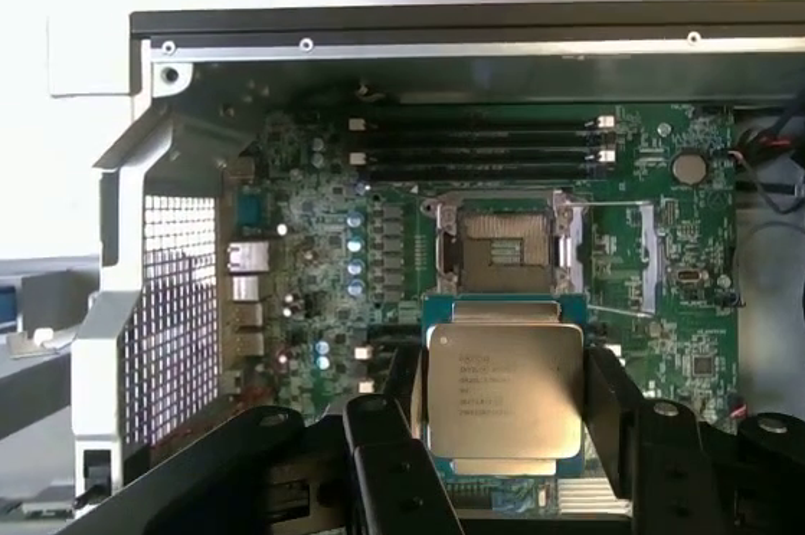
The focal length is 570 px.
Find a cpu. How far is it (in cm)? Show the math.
Location: (504, 387)
Endpoints: (504, 298), (504, 475)
Size in pixels = 475 − 298 = 177 px
Physical size ≈ 4.3 cm
Depth = focal length × physical size ÷ size in pixels = 570 × 4.3 ÷ 177 = 13.8 cm
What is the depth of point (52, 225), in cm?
37.7
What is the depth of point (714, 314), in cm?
34.9
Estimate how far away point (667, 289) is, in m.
0.349
